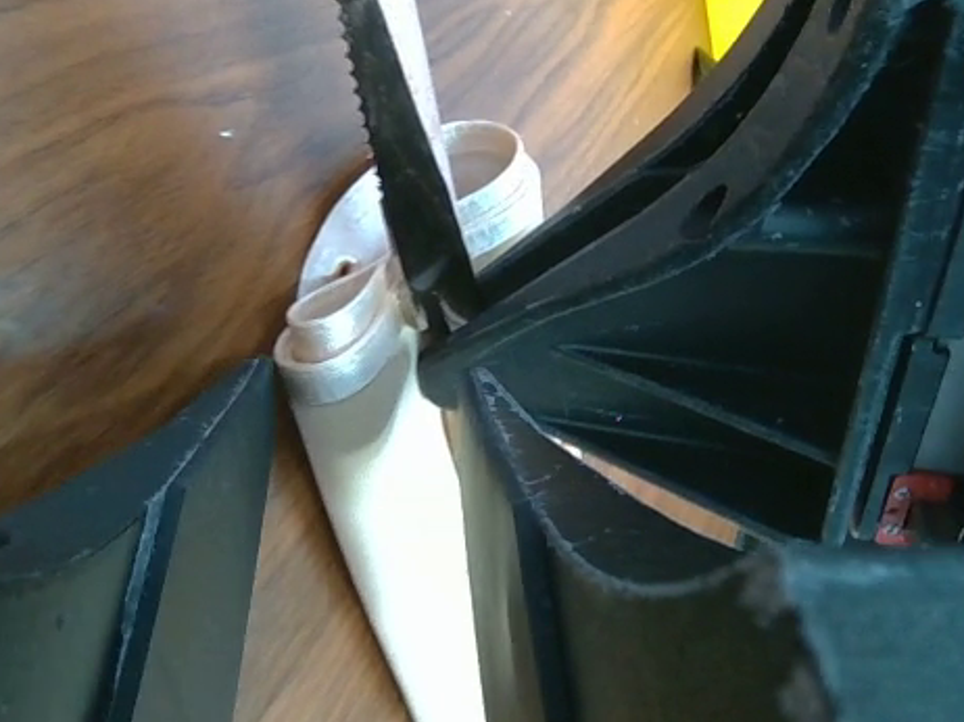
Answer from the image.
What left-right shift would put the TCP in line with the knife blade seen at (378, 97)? right by 4 mm
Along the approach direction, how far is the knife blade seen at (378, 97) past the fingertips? 29 mm
